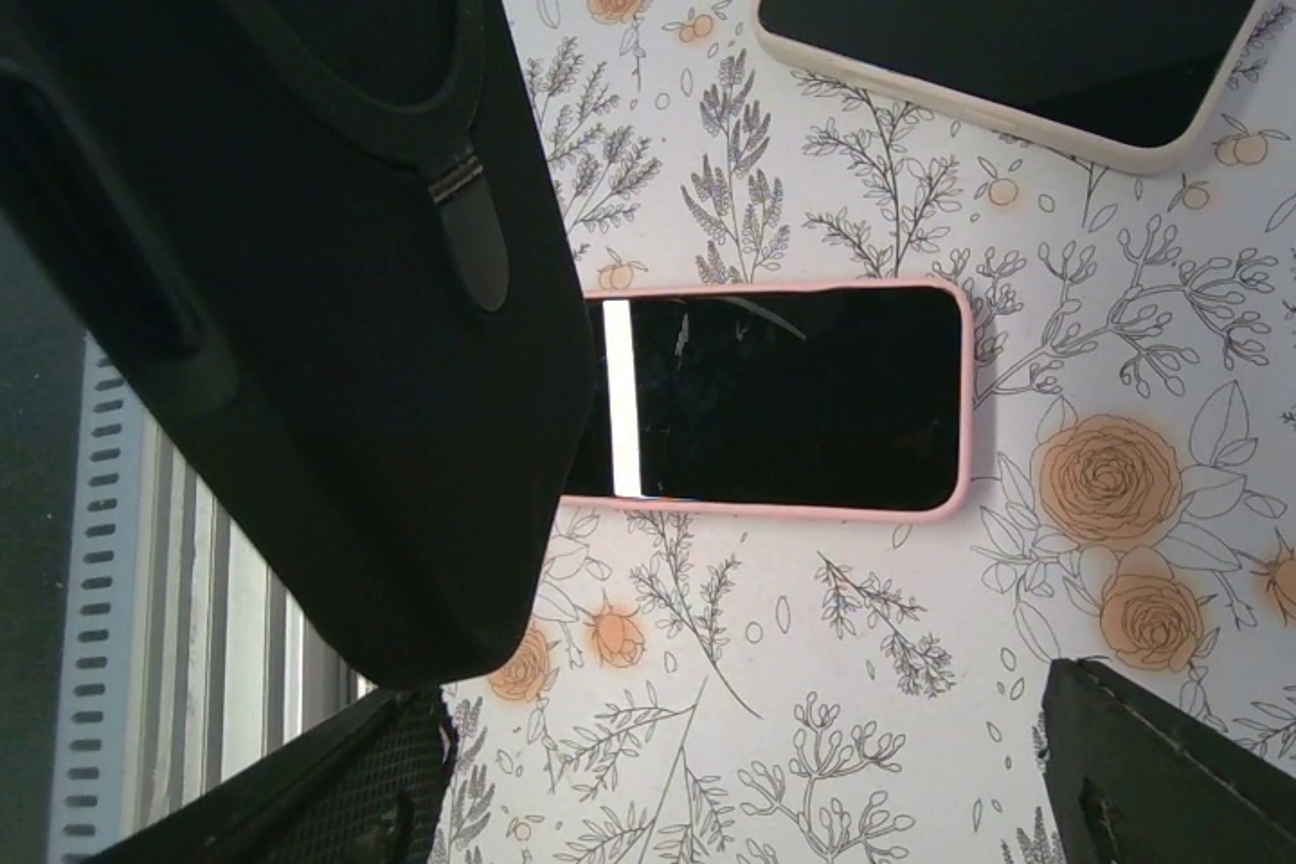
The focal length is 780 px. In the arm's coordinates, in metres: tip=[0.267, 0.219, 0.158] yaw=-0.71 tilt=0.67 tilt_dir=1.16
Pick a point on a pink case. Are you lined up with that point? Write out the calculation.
Pink case: pixel (931, 283)
Spot straight below the gripper: (869, 639)
Error right in the image ≈ 0.024 m
Error up in the image ≈ 0.107 m
Image right, in the arm's axes = (cos(yaw), sin(yaw)) = (cos(-0.71), sin(-0.71)) = (0.758, -0.652)
Image up, in the arm's axes = (-sin(yaw), cos(yaw)) = (0.652, 0.758)
Move = error right × image right + error up × image up = 0.024 × (0.758, -0.652) + 0.107 × (0.652, 0.758) = (0.088, 0.065) m
New position = tip + move = (0.267, 0.219) + (0.088, 0.065) = (0.355, 0.284) m
Distance to move = √(0.088² + 0.065²) = 0.109 m
Lined up (within 0.02 m)? 0.109 ≥ 0.02, so no
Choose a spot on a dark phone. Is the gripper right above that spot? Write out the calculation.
Dark phone: pixel (778, 391)
Spot straight below the gripper: (869, 639)
Error right in the image ≈ -0.025 m
Error up in the image ≈ 0.076 m
Image right, in the arm's axes = (cos(yaw), sin(yaw)) = (cos(-0.71), sin(-0.71)) = (0.758, -0.652)
Image up, in the arm's axes = (-sin(yaw), cos(yaw)) = (0.652, 0.758)
Move = error right × image right + error up × image up = -0.025 × (0.758, -0.652) + 0.076 × (0.652, 0.758) = (0.031, 0.074) m
New position = tip + move = (0.267, 0.219) + (0.031, 0.074) = (0.298, 0.293) m
Distance to move = √(0.031² + 0.074²) = 0.080 m
Lined up (within 0.02 m)? 0.080 ≥ 0.02, so no
